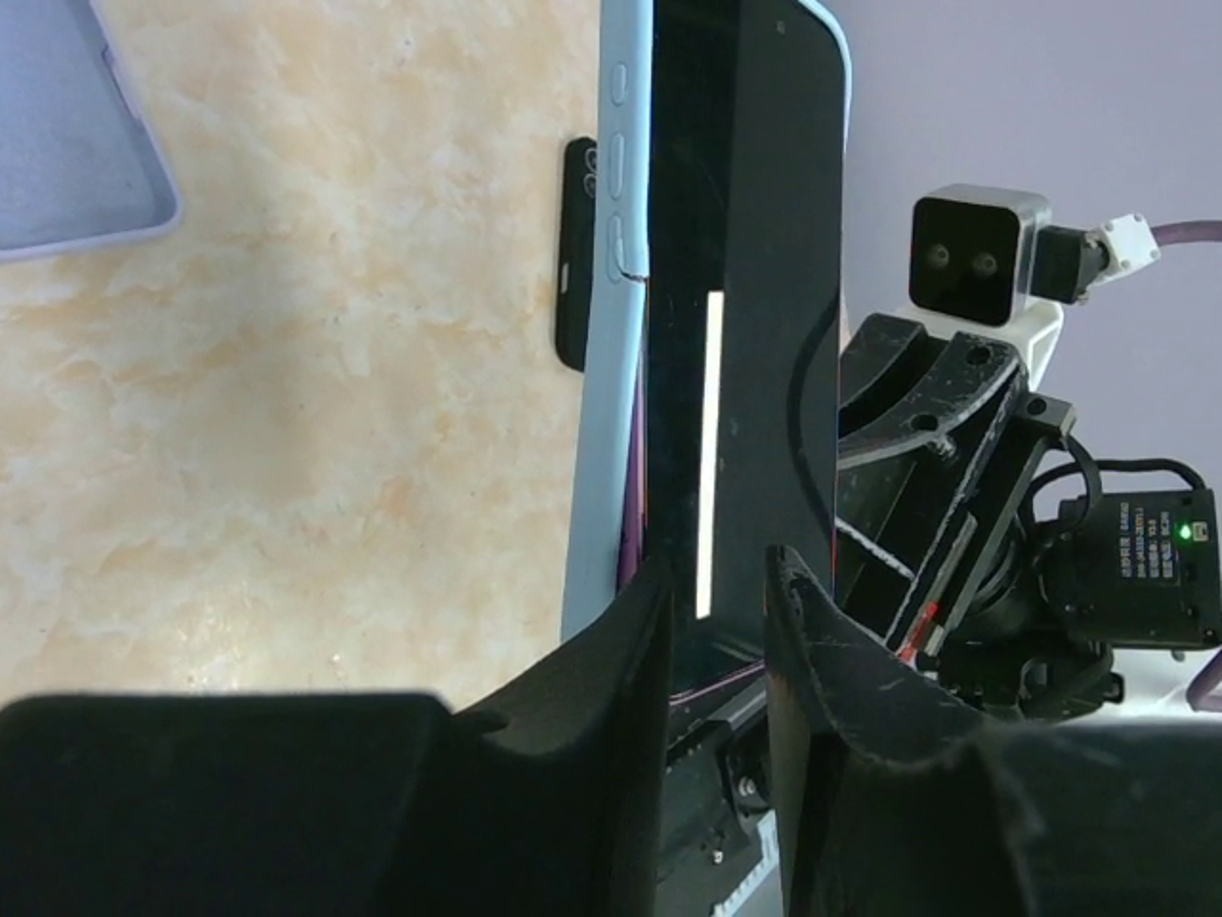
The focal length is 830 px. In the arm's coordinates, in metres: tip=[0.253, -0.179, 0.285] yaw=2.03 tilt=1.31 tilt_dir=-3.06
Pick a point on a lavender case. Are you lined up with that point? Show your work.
Lavender case: pixel (31, 151)
Going straight down, the gripper lands at: (685, 568)
Gap right in the picture ≈ -0.057 m
Gap up in the picture ≈ 0.158 m
Picture right, in the arm's axes = (cos(yaw), sin(yaw)) = (cos(2.03), sin(2.03)) = (-0.443, 0.896)
Picture up, in the arm's axes = (-sin(yaw), cos(yaw)) = (-0.896, -0.443)
Move = gap right × picture right + gap up × picture up = -0.057 × (-0.443, 0.896) + 0.158 × (-0.896, -0.443) = (-0.116, -0.121) m
New position = tip + move = (0.253, -0.179) + (-0.116, -0.121) = (0.137, -0.300) m
Distance to move = √((-0.116)² + (-0.121)²) = 0.168 m
Lined up (within 0.02 m)? 0.168 ≥ 0.02, so no
